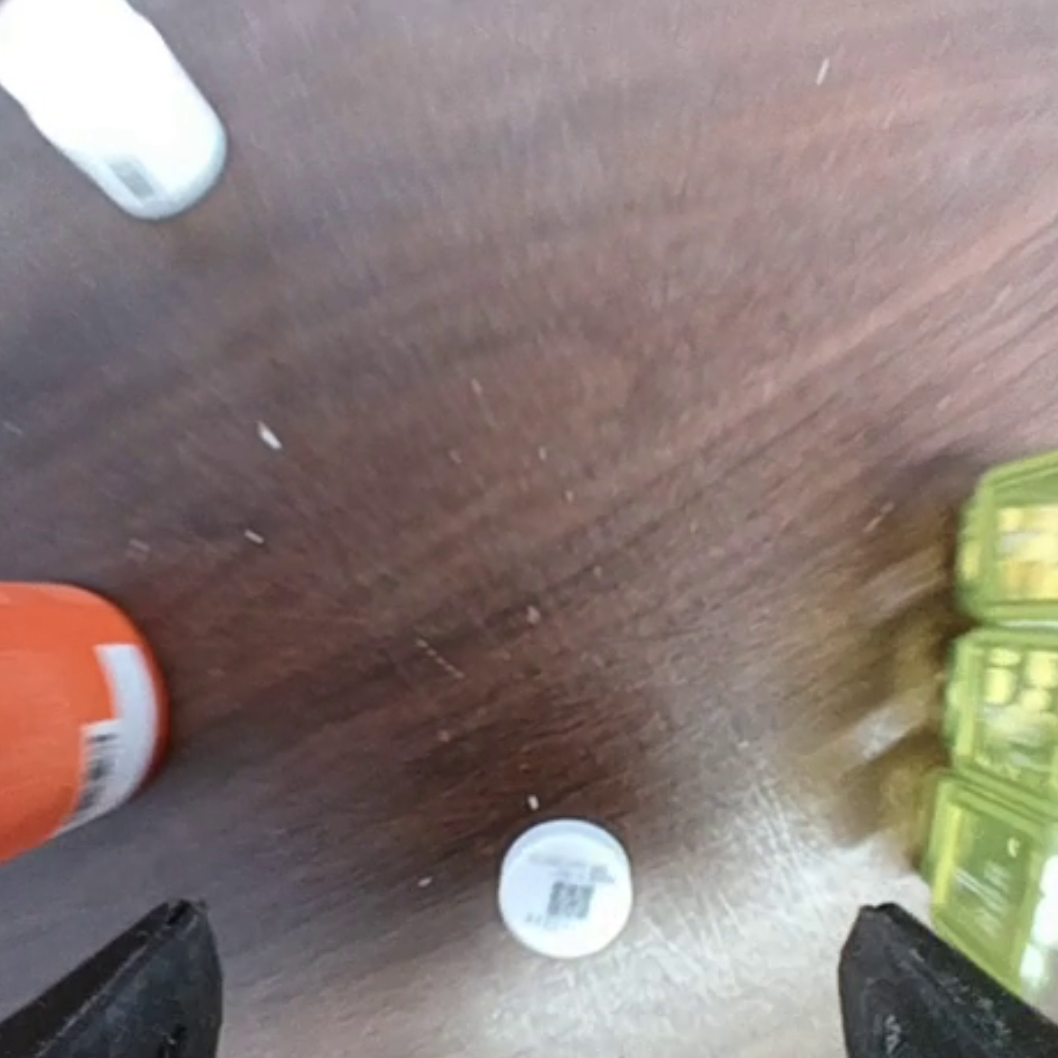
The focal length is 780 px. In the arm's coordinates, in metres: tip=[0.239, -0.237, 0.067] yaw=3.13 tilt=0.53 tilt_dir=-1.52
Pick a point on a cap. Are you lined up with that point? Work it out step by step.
Cap: at (567, 874)
Where the gripper would land: (541, 862)
Error right in the picture ≈ 0.005 m
Error up in the picture ≈ -0.003 m
Picture right, in the arm's axes = (cos(yaw), sin(yaw)) = (cos(3.13), sin(3.13)) = (-1.000, 0.012)
Picture up, in the arm's axes = (-sin(yaw), cos(yaw)) = (-0.012, -1.000)
Move = error right · picture right + error up · picture up = 0.005 · (-1.000, 0.012) + (-0.003) · (-0.012, -1.000) = (-0.005, 0.003) m
New position = tip + move = (0.239, -0.237) + (-0.005, 0.003) = (0.234, -0.234) m
Length of the move = √((-0.005)² + 0.003²) = 0.006 m
Lined up (within 0.02 m)? 0.006 < 0.02, so yes
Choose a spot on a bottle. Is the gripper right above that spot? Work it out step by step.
Bottle: at (95, 77)
Where the gripper would land: (541, 862)
Error right in the picture ≈ -0.086 m
Error up in the picture ≈ 0.146 m
Picture right, in the arm's axes = (cos(yaw), sin(yaw)) = (cos(3.13), sin(3.13)) = (-1.000, 0.012)
Picture up, in the arm's axes = (-sin(yaw), cos(yaw)) = (-0.012, -1.000)
Move = error right · picture right + error up · picture up = -0.086 · (-1.000, 0.012) + 0.146 · (-0.012, -1.000) = (0.084, -0.147) m
New position = tip + move = (0.239, -0.237) + (0.084, -0.147) = (0.323, -0.384) m
Length of the move = √(0.084² + (-0.147)²) = 0.169 m
Lined up (within 0.02 m)? 0.169 ≥ 0.02, so no
